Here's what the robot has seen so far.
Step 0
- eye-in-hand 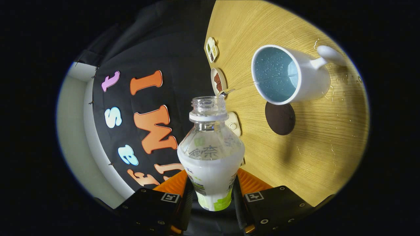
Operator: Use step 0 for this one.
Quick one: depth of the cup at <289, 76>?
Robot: The cup at <289, 76> sits about 12.1 cm away.
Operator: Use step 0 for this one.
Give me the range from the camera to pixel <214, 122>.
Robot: Maybe 8.4 cm.
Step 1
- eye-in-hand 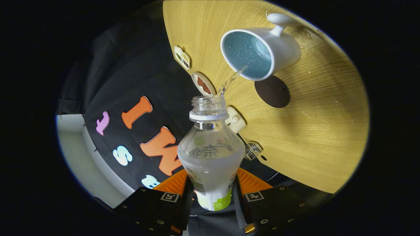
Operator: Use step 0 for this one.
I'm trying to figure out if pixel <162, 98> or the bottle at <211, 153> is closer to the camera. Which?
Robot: Closer: the bottle at <211, 153>
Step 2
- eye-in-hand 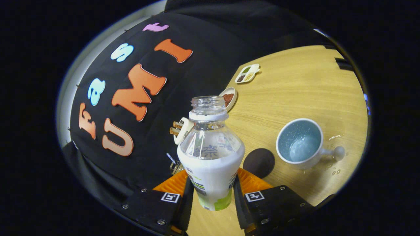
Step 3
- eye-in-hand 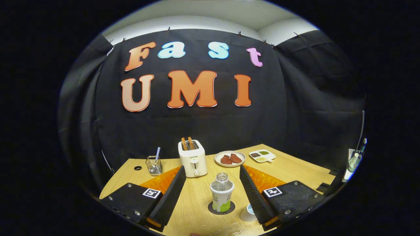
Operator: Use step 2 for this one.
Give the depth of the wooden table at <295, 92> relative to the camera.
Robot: 22.1 cm.
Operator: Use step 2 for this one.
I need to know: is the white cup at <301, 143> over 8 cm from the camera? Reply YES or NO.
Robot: YES
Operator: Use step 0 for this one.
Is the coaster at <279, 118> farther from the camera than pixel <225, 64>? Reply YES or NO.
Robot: NO
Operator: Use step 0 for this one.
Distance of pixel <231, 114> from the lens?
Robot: 41.4 cm.
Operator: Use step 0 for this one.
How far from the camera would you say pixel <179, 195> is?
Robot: The camera is 6.6 cm from pixel <179, 195>.
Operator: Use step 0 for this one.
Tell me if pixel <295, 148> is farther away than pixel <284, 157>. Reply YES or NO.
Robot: NO
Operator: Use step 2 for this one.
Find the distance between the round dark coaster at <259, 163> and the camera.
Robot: The depth is 21.3 cm.
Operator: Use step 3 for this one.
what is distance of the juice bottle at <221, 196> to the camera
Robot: Somewhere near 16.1 cm.
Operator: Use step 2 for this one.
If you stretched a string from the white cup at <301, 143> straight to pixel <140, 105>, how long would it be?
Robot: About 73.2 cm apart.
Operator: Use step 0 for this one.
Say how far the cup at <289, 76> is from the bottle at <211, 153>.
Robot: Straight line: 16.6 cm.
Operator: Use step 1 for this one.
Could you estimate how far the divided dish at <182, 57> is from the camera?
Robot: 43.2 cm, roughly.
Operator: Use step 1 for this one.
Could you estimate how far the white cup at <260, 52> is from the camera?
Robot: Its depth is about 12.9 cm.
